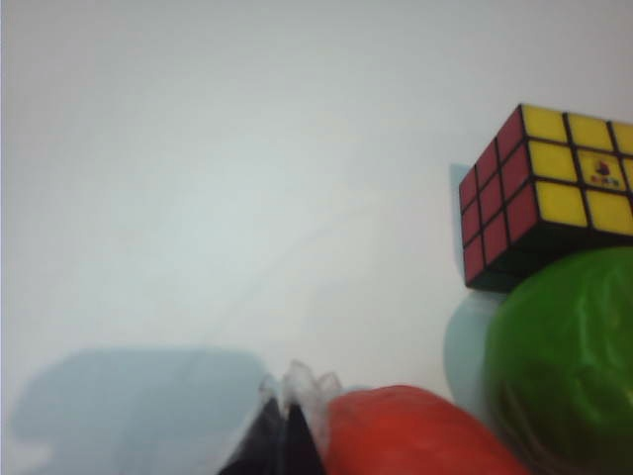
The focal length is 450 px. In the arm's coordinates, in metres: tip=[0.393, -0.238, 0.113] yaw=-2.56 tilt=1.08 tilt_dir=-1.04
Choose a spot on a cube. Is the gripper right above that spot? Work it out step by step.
Cube: at (546, 195)
Where the gripper would land: (276, 461)
Offset right in the image ≈ 0.086 m
Offset up in the image ≈ 0.080 m
Image right, in the arm's axes = (cos(yaw), sin(yaw)) = (cos(-2.56), sin(-2.56)) = (-0.836, -0.549)
Image up, in the arm's axes = (-sin(yaw), cos(yaw)) = (0.549, -0.836)
Move = offset right * image right + offset up * image up = 0.086 * (-0.836, -0.549) + 0.080 * (0.549, -0.836) = (-0.028, -0.114) m
New position = tip + move = (0.393, -0.238) + (-0.028, -0.114) = (0.365, -0.352) m
Distance to move = sqrt((-0.028)^2 + (-0.114)^2) = 0.117 m
Lined up (within 0.02 m)? 0.117 >= 0.02, so no
